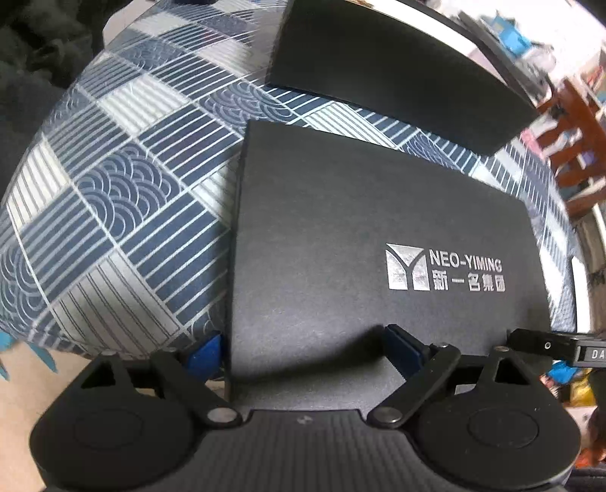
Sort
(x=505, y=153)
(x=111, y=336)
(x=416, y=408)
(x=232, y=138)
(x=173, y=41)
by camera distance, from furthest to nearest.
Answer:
(x=505, y=153), (x=173, y=41), (x=232, y=138), (x=111, y=336), (x=416, y=408)

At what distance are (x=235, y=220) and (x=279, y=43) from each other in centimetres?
17.8

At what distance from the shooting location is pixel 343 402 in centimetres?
13.2

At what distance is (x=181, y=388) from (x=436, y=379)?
0.074 metres

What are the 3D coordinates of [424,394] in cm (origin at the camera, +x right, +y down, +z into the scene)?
(3.3, 3.5, 6.6)

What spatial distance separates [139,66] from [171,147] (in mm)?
145

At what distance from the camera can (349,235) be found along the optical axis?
162 mm

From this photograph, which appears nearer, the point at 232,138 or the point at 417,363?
the point at 417,363

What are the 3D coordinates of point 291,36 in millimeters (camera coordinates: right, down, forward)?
(-11, -199, 186)

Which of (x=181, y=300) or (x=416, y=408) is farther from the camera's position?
(x=181, y=300)

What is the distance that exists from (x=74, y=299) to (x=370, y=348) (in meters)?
0.191

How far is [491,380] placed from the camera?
0.065m

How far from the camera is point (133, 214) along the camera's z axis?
0.563 feet

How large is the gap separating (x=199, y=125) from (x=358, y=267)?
0.178 m

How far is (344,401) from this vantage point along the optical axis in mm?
132

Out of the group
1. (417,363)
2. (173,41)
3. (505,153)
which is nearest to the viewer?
(417,363)

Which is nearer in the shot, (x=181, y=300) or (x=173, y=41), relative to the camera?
(x=181, y=300)

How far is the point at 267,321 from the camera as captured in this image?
0.447 feet

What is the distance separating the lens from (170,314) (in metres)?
0.162

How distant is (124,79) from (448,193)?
331 mm

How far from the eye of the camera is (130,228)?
16.8 cm

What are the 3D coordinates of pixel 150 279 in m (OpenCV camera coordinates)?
(-0.100, 0.009, 0.164)

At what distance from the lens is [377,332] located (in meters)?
0.149
